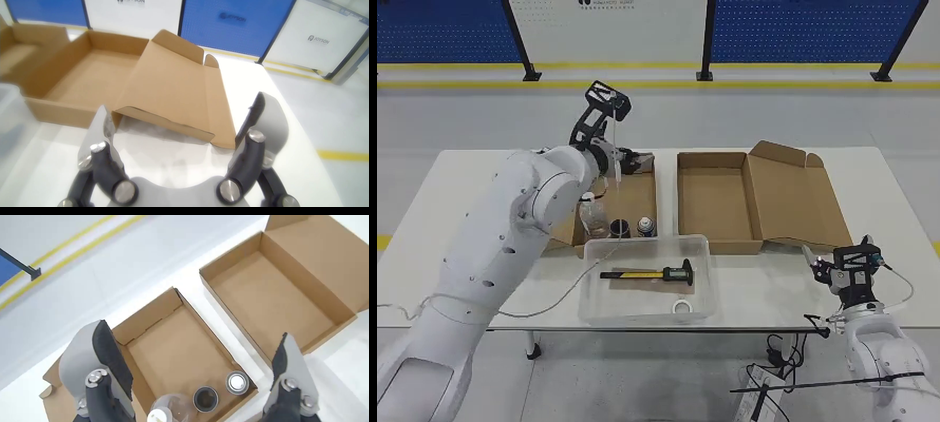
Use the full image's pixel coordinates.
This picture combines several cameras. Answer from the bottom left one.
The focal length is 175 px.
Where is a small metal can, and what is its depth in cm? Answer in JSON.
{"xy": [237, 382], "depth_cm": 31.9}
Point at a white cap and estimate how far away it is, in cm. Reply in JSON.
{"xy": [159, 418], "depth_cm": 24.2}
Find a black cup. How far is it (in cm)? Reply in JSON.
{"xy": [206, 398], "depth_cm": 36.1}
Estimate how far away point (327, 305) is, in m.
0.416
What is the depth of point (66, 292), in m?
1.679
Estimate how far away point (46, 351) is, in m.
1.475
